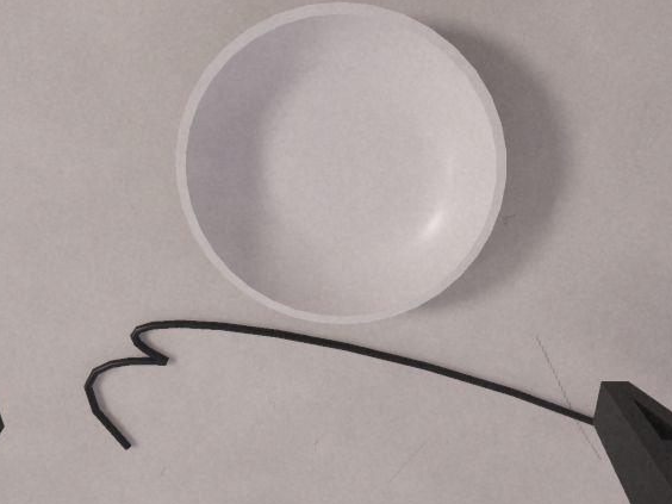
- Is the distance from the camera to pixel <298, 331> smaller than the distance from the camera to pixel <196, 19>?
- nope
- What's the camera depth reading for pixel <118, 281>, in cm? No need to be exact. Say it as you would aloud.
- twenty-three centimetres
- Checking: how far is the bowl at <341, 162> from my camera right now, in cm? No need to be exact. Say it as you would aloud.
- twenty centimetres
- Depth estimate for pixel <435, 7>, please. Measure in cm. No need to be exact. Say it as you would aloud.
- nineteen centimetres
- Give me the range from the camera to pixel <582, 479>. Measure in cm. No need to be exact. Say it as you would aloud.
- twenty-six centimetres
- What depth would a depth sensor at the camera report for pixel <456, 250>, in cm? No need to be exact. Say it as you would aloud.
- twenty centimetres
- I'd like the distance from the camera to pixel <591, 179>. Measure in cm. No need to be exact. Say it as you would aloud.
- twenty centimetres
